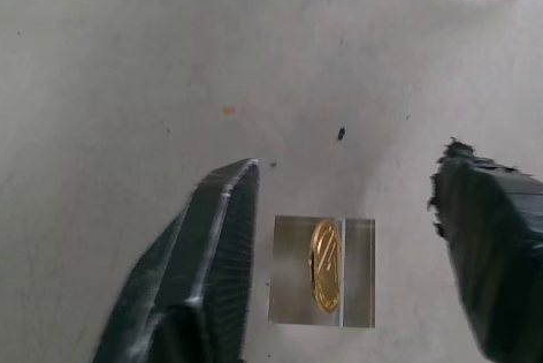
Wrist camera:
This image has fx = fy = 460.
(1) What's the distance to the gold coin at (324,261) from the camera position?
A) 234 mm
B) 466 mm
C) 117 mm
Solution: C) 117 mm
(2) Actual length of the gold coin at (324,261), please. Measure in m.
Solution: 0.023 m.
